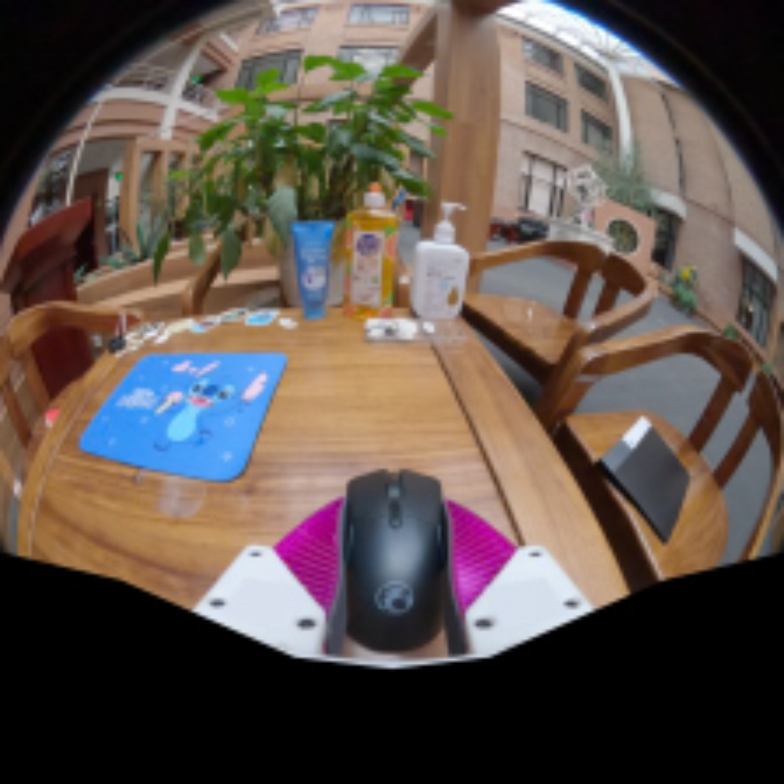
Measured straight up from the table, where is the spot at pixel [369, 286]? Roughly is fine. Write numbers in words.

Six centimetres.

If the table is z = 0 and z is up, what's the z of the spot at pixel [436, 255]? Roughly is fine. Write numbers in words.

Eleven centimetres.

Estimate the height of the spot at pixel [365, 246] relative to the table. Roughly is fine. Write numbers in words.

Twelve centimetres.

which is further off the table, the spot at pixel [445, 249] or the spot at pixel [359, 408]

The spot at pixel [445, 249].

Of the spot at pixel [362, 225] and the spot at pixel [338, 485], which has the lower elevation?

The spot at pixel [338, 485].

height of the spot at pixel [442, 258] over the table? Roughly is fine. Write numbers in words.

Eleven centimetres.

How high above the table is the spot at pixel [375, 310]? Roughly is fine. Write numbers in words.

Two centimetres.

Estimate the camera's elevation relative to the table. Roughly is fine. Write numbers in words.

Twenty centimetres.

